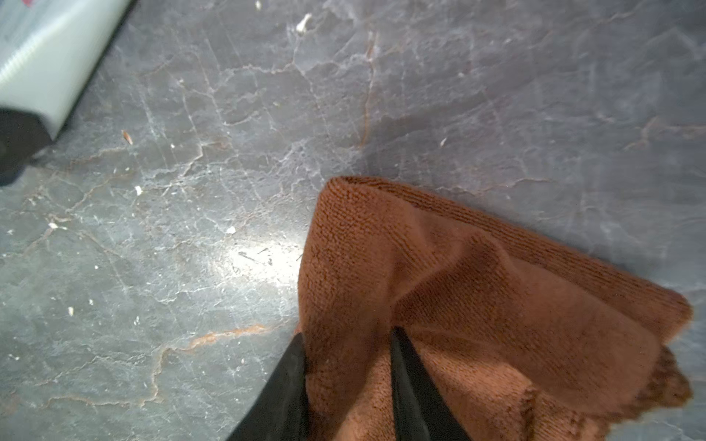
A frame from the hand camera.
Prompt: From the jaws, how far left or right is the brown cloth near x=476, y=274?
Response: right 53 millimetres

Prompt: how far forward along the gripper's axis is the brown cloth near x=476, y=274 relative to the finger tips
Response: around 20 millimetres

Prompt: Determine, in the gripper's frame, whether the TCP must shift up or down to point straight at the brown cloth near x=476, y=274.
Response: up

